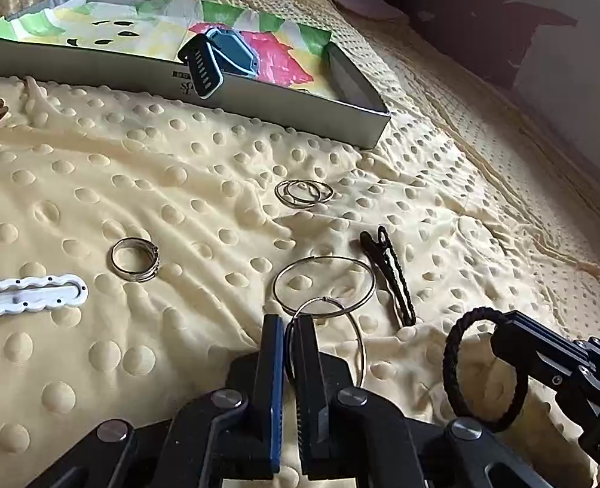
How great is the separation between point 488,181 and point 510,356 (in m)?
0.473

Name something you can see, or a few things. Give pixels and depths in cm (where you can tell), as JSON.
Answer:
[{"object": "white clip", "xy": [11, 299], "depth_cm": 9.7}, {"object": "tray", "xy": [291, 103], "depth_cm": 25.8}, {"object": "bed", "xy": [82, 150], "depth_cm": 16.1}, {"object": "watch", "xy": [220, 57]}, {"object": "black clip", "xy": [390, 273], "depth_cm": 18.1}, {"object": "large wire hoop", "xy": [340, 342]}]

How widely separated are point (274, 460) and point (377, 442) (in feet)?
0.069

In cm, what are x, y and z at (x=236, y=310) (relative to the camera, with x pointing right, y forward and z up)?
(-2.4, 14.0, -2.6)

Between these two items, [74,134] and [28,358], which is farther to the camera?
[74,134]

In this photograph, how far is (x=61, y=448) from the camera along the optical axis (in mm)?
81

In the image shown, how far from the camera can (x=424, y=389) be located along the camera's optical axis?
0.460 feet

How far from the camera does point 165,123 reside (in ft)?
0.688

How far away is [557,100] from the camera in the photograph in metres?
0.840

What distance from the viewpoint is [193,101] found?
0.247m

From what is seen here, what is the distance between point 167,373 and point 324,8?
97.2 cm

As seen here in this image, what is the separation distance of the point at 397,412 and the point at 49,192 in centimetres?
15.5

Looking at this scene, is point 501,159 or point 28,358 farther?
point 501,159

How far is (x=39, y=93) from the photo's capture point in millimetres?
181

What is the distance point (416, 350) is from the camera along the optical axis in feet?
0.502

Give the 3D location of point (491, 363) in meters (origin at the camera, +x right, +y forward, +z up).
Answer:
(0.091, 0.152, -0.057)

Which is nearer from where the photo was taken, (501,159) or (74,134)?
(74,134)

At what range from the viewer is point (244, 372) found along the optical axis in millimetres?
96
